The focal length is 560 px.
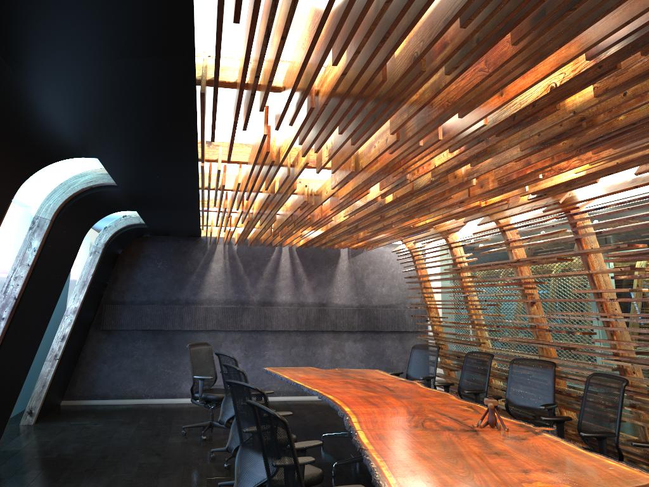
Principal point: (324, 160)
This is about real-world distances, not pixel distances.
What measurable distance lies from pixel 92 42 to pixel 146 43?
27 cm

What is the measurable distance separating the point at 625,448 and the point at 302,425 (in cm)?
466

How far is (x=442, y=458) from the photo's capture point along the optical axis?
3.75 meters

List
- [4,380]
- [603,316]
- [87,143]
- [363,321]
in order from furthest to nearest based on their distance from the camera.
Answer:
[363,321] > [4,380] > [603,316] > [87,143]

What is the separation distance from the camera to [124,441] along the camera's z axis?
7.40 metres

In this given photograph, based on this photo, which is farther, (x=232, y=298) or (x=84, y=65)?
(x=232, y=298)

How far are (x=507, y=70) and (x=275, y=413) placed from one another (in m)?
2.24

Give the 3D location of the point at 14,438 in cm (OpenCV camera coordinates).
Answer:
(-417, 374, 748)

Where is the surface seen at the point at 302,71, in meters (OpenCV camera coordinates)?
(-0.11, -0.43, 2.73)

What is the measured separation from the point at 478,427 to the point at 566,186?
229 centimetres

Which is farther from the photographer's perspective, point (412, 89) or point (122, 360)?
point (122, 360)

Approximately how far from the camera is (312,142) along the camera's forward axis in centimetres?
388

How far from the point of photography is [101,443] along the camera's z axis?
7.28m

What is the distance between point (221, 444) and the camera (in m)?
7.30

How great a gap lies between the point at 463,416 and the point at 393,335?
6352mm

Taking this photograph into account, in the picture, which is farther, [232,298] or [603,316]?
[232,298]

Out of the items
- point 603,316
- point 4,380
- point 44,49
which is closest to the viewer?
point 44,49

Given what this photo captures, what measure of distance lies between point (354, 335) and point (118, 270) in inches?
189

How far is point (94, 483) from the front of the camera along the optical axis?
5688 mm

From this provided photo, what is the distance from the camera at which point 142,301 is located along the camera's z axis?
10.6 meters

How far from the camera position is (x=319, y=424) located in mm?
8600

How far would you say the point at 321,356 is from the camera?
11.0m

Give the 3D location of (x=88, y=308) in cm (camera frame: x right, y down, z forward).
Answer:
(-402, 252, 946)
